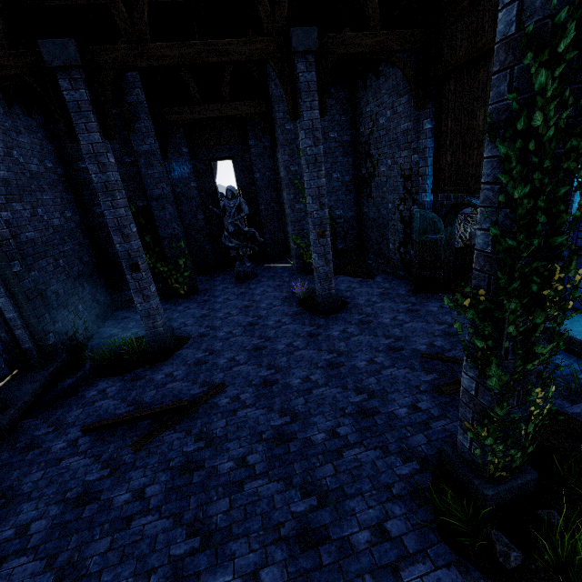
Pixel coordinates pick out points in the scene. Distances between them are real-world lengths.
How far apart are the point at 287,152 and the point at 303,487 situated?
11077 mm

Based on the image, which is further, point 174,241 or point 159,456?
point 174,241

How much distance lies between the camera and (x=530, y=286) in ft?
7.52

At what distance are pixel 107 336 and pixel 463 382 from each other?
402 inches

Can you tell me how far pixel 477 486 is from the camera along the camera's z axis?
3.26 meters

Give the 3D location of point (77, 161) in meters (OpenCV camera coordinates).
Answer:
(-7.48, -4.55, 10.21)

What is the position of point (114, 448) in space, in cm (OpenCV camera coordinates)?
(-309, 276, 508)

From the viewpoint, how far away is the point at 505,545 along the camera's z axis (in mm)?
2928

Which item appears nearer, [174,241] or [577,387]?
[577,387]

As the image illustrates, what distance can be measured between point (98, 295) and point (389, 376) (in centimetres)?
1039

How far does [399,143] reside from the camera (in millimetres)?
9477

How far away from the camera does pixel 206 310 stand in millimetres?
10516

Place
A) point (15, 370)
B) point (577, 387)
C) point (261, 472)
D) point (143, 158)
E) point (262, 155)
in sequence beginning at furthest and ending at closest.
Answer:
1. point (262, 155)
2. point (143, 158)
3. point (15, 370)
4. point (577, 387)
5. point (261, 472)

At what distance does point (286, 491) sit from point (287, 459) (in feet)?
1.59

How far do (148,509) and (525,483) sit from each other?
185 inches

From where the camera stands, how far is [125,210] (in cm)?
687

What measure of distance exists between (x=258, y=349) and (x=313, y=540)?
4.49 m

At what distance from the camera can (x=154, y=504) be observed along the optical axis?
13.3 feet

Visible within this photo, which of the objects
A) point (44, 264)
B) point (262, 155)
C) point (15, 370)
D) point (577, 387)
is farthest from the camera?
point (262, 155)

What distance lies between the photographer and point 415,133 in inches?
342

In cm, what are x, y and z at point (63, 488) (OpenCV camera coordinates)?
(-350, 304, 448)

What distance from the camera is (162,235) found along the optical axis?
1134 centimetres

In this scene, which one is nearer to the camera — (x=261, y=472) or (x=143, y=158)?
(x=261, y=472)
